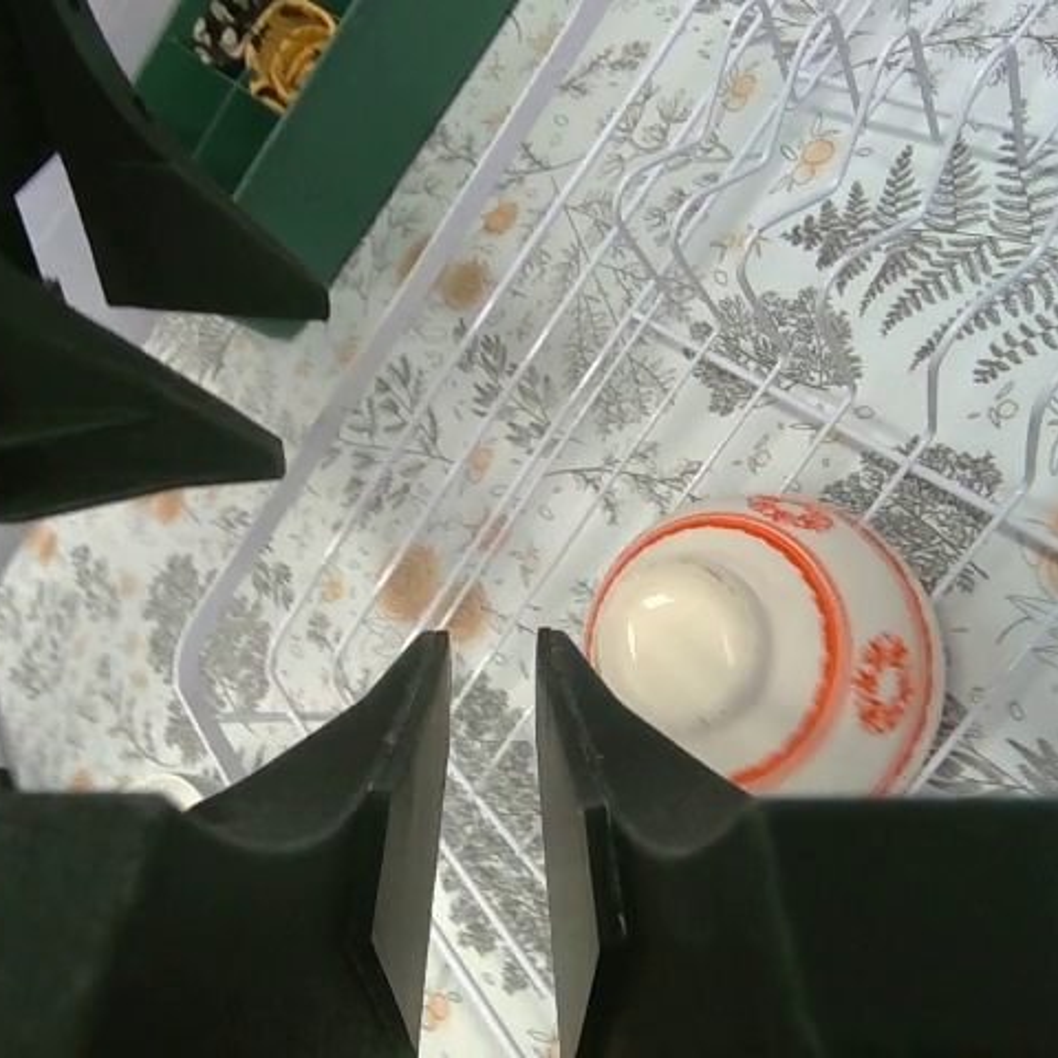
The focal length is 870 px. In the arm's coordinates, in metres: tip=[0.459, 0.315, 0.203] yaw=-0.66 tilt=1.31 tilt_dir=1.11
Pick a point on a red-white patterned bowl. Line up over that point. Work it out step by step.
Red-white patterned bowl: at (763, 638)
Where the gripper would land: (735, 728)
Gap right in the image ≈ 0.011 m
Gap up in the image ≈ 0.023 m
Image right, in the arm's axes = (cos(yaw), sin(yaw)) = (cos(-0.66), sin(-0.66)) = (0.790, -0.613)
Image up, in the arm's axes = (-sin(yaw), cos(yaw)) = (0.613, 0.790)
Move = gap right × image right + gap up × image up = 0.011 × (0.790, -0.613) + 0.023 × (0.613, 0.790) = (0.023, 0.011) m
Target = tip + move = (0.459, 0.315) + (0.023, 0.011) = (0.482, 0.326) m
Length of the move = √(0.023² + 0.011²) = 0.025 m
Already lined up (within 0.02 m)? 0.025 ≥ 0.02, so no
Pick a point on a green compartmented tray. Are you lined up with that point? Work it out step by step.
Green compartmented tray: at (366, 89)
Where the gripper would land: (735, 728)
Gap right in the image ≈ -0.179 m
Gap up in the image ≈ 0.363 m
Image right, in the arm's axes = (cos(yaw), sin(yaw)) = (cos(-0.66), sin(-0.66)) = (0.790, -0.613)
Image up, in the arm's axes = (-sin(yaw), cos(yaw)) = (0.613, 0.790)
Move = gap right × image right + gap up × image up = -0.179 × (0.790, -0.613) + 0.363 × (0.613, 0.790) = (0.081, 0.396) m
Target = tip + move = (0.459, 0.315) + (0.081, 0.396) = (0.540, 0.711) m
Length of the move = √(0.081² + 0.396²) = 0.404 m
Lined up (within 0.02 m)? 0.404 ≥ 0.02, so no
